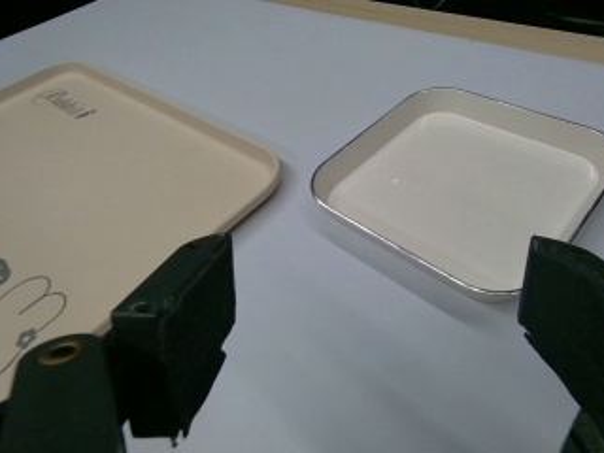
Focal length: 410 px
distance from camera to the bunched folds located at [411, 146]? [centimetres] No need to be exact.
No bunched folds in view, so I can't say.
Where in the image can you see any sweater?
I don't see the sweater anywhere in the frame.
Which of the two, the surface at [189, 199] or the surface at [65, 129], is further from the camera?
The surface at [65, 129]
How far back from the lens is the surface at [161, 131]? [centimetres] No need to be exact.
About 37 centimeters
